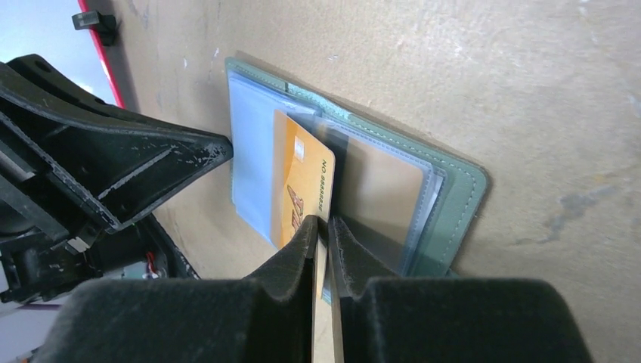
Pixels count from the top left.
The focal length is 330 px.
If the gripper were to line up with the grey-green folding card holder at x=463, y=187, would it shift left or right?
right
